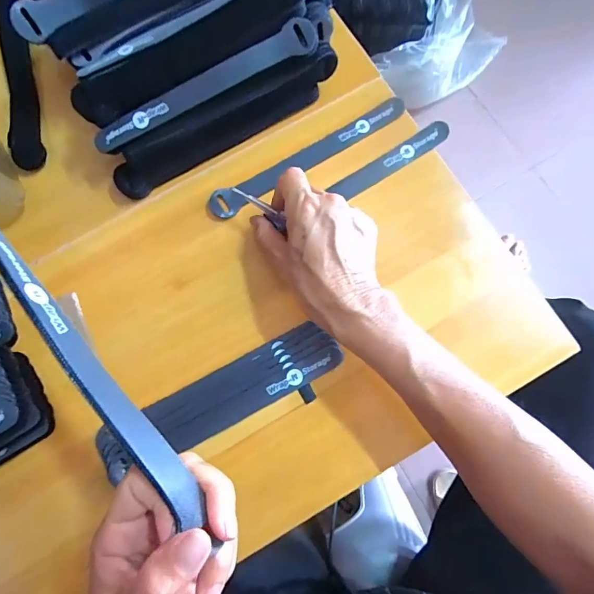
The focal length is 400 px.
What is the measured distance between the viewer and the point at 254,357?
1.088ft

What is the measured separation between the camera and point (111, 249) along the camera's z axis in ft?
1.18

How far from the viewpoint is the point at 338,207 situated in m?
0.29

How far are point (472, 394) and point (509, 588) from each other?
0.896ft

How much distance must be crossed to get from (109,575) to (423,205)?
2.427 ft

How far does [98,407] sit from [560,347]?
1.095 feet

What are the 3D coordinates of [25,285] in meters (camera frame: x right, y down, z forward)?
(-0.137, -0.006, 0.203)

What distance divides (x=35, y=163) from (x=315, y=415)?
1.126ft

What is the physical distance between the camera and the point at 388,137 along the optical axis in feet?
1.22

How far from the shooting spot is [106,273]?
354mm

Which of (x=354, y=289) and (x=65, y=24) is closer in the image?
(x=354, y=289)

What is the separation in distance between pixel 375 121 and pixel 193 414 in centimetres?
30.4

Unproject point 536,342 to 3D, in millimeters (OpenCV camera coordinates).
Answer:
(195, 37, 329)

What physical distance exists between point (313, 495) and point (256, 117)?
33.0 cm

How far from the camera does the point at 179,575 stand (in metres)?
0.18

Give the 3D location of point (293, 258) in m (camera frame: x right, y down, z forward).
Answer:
(-0.002, -0.028, 0.288)

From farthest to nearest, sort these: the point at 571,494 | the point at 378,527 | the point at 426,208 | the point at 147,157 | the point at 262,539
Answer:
the point at 426,208, the point at 378,527, the point at 147,157, the point at 262,539, the point at 571,494

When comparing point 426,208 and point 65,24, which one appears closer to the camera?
point 65,24

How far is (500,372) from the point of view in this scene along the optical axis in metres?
0.33

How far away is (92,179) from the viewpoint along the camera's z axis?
1.242ft

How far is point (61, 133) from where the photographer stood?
389 millimetres

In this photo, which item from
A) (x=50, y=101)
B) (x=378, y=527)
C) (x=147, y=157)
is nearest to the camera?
(x=147, y=157)

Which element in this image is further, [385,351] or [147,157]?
[147,157]
